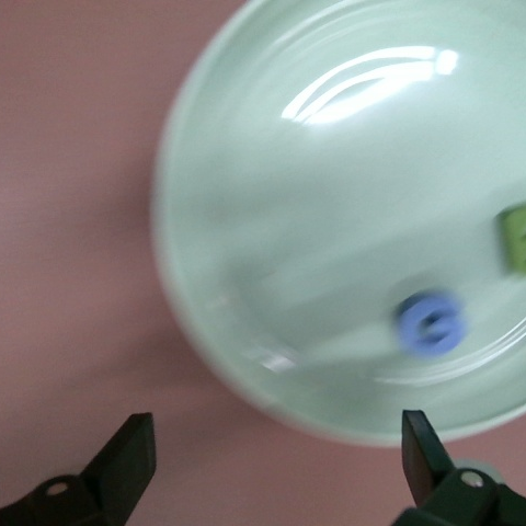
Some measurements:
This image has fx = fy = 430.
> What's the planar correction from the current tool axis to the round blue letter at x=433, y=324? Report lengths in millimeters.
69 mm to the right and 29 mm up.
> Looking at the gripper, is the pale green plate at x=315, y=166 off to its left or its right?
Right.
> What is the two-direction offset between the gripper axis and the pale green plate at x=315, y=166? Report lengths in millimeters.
15 mm to the right and 99 mm up.
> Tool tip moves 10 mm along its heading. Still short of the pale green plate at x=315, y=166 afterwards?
Yes.
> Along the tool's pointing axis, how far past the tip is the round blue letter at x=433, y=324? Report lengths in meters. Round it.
0.03 m.
